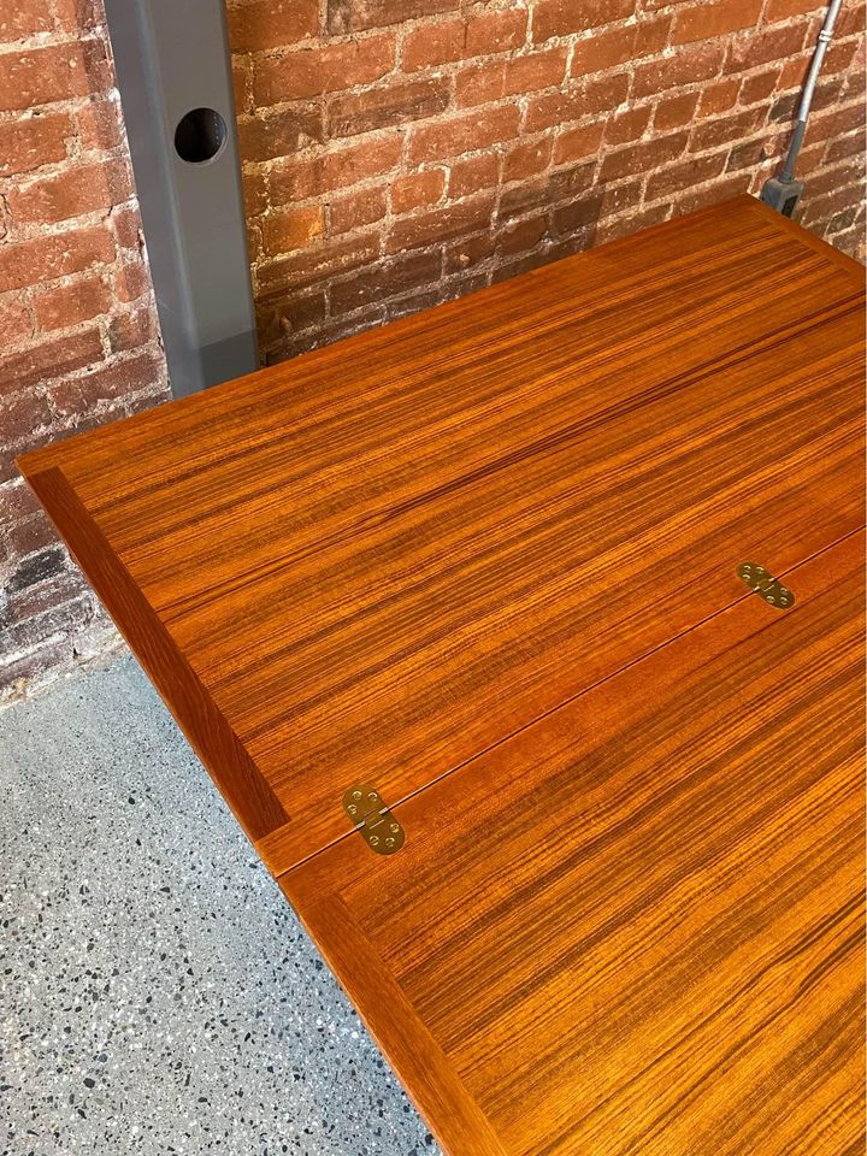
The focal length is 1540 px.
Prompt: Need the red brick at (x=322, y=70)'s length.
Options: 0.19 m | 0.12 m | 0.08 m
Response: 0.19 m

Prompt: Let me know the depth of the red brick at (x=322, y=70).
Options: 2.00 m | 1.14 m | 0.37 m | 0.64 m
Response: 2.00 m

